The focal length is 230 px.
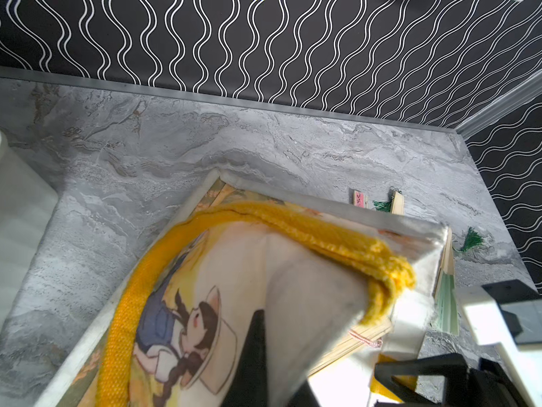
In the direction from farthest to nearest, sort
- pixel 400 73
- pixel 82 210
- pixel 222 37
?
pixel 400 73
pixel 222 37
pixel 82 210

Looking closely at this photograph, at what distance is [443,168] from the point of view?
582mm

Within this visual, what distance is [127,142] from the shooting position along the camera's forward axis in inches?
14.38

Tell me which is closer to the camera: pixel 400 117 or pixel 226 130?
pixel 226 130

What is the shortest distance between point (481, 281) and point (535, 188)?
0.965ft

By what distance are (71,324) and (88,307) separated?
21 mm

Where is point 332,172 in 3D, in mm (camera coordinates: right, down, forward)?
(129, -62, 469)

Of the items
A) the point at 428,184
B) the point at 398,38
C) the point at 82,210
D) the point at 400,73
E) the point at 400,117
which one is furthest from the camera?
the point at 400,117

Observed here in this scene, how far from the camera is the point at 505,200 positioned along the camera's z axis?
61.6cm

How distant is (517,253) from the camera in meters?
0.551

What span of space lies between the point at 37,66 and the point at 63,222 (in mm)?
273

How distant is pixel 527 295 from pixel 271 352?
0.740 ft

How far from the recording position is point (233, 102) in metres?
0.458

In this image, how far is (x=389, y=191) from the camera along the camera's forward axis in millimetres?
498

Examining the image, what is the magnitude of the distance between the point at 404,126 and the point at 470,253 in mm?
326

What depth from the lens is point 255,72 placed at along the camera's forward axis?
438 mm

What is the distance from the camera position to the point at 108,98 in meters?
0.379

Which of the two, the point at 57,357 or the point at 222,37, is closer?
the point at 57,357

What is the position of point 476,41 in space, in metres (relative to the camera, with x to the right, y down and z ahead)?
(0.415, -0.304, 0.438)

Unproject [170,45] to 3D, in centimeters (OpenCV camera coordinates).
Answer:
(-16.9, -24.9, 37.3)

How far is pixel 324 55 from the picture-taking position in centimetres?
42.4

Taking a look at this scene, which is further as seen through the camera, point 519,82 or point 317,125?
point 519,82

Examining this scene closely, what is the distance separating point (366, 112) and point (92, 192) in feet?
1.981
